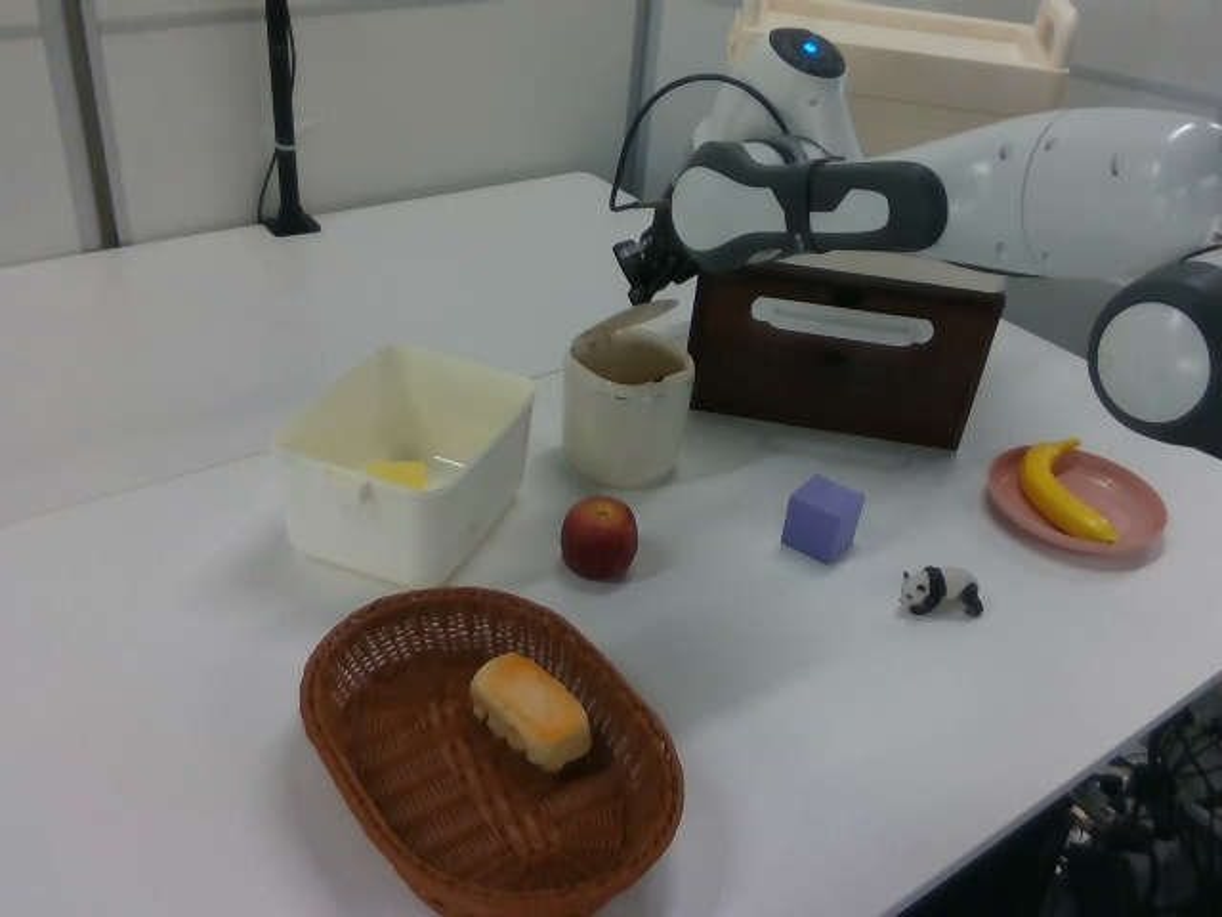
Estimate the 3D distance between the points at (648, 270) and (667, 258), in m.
0.054
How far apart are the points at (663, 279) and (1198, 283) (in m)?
0.636
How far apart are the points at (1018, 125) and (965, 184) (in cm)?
5.2
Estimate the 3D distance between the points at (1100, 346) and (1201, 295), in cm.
6.1
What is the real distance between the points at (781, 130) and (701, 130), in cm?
9.1
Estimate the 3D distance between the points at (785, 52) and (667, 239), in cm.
22.7
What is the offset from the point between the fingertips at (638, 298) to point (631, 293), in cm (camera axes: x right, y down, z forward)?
-0.8, -0.4, -1.5
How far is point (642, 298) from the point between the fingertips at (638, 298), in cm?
2.0
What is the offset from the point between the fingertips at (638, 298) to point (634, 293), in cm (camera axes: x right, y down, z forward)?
-0.5, -0.3, -2.3
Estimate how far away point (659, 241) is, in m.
1.131
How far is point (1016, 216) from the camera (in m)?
0.755
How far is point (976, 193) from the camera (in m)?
0.771
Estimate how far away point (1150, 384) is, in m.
0.639
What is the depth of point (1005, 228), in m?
0.765
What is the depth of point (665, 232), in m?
1.117
